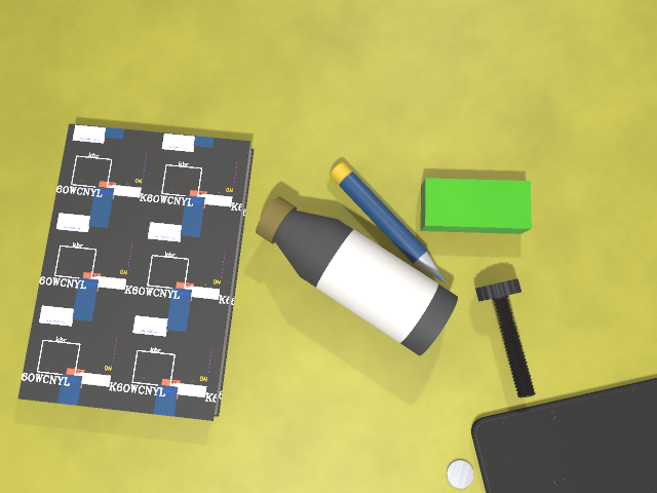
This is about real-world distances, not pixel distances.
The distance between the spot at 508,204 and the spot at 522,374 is 11 cm.
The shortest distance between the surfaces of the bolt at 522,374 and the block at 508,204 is 3 cm.
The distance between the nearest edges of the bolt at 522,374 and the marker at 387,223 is 2 cm.
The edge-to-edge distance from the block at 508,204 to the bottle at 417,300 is 3 cm.
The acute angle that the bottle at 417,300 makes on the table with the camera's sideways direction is 33°.
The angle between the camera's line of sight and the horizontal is 81°.
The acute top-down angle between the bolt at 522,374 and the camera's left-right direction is 77°.
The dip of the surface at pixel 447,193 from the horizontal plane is 0°.
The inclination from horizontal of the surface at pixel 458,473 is 0°.
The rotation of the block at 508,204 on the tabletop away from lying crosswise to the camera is 2°.
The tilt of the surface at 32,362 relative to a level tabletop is 1°.
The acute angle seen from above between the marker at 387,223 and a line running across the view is 48°.
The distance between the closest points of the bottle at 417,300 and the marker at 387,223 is 1 cm.
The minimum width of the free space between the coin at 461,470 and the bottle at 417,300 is 8 cm.
